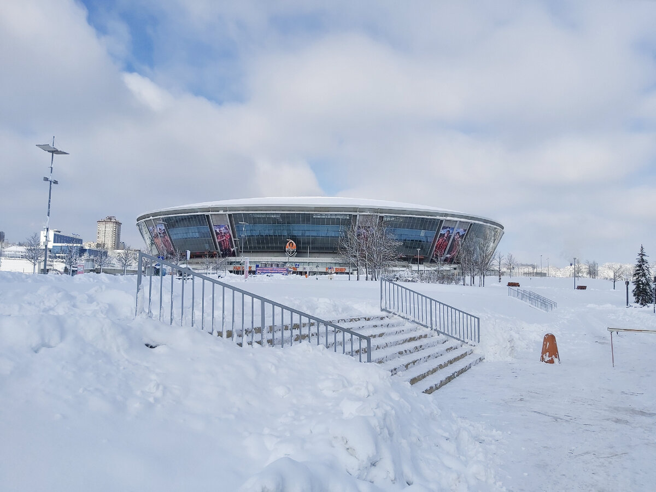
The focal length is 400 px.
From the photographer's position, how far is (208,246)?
78812mm

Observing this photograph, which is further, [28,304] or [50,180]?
[50,180]

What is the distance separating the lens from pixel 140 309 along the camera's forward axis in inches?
235

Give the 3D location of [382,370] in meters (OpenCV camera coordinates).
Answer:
(0.81, 1.84, 5.88)

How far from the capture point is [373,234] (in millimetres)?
39094

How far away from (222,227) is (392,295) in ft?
215

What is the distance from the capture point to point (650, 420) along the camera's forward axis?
6.04 m

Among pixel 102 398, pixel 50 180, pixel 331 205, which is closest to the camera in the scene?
pixel 102 398

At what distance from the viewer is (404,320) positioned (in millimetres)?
11852

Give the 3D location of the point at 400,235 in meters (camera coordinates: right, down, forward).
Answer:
(13.31, -1.96, 73.38)

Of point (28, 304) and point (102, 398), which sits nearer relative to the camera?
point (102, 398)

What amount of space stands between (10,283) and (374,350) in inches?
360

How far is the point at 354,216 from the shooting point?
71500 mm

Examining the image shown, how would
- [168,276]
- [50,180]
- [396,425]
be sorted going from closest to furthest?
[396,425] < [168,276] < [50,180]

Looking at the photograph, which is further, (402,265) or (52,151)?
(402,265)

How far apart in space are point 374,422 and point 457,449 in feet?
4.47

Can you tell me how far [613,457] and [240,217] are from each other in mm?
71332

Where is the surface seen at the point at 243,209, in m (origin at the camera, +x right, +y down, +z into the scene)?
(-15.23, -6.56, 72.00)

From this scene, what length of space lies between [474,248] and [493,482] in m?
61.8

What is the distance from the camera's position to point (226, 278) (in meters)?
35.4

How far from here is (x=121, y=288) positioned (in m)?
9.58

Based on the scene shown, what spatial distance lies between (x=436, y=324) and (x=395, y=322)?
7.65 feet

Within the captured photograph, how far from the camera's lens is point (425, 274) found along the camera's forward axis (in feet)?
205
